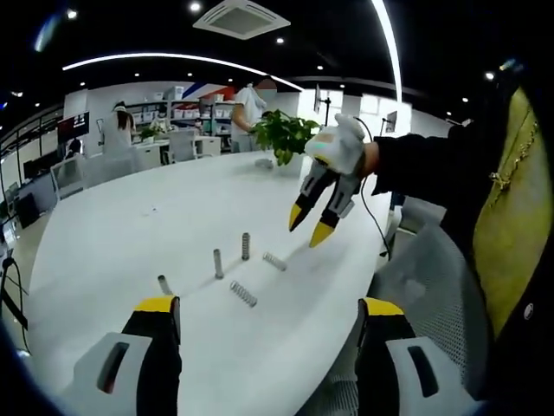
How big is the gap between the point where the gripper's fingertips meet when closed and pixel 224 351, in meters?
0.148

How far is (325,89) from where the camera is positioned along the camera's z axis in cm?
466.1

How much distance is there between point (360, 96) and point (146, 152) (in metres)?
5.544

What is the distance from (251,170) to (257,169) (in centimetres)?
4.2

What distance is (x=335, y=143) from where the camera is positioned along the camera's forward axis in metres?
0.207

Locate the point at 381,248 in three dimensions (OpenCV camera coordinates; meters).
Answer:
(0.288, 0.085, 0.419)

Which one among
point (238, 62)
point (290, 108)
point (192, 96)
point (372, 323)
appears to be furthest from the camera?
point (290, 108)

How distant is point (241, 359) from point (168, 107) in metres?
5.588

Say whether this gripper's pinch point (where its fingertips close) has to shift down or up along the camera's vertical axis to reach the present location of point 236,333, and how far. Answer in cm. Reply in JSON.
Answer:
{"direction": "down", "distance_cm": 10.1}

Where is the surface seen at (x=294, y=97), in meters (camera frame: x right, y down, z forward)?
(0.743, -3.944, 5.160)

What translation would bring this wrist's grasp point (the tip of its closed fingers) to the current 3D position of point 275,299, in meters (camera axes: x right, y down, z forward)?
(0.002, 0.074, 0.155)

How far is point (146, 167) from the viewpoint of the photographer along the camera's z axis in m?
2.201

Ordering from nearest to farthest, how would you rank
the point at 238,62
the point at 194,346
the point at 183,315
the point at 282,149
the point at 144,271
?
the point at 194,346 → the point at 183,315 → the point at 144,271 → the point at 282,149 → the point at 238,62

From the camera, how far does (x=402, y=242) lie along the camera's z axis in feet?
3.218

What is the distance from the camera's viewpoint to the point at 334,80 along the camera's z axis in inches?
145.38

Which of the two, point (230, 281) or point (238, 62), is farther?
point (238, 62)

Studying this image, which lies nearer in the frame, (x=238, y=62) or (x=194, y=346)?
(x=194, y=346)

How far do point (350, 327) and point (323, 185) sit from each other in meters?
0.232

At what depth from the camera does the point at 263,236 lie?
0.428 metres

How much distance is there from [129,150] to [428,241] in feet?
4.972

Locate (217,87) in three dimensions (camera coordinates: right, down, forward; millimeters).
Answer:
(-1764, -4125, 4670)

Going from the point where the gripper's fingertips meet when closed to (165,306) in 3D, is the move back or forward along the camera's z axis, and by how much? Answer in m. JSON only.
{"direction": "back", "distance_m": 0.035}

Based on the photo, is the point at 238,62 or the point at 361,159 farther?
the point at 238,62

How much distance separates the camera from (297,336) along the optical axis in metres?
0.213

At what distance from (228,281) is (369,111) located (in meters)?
5.751

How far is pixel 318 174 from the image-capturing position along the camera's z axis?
0.287m

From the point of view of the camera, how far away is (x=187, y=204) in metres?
0.540
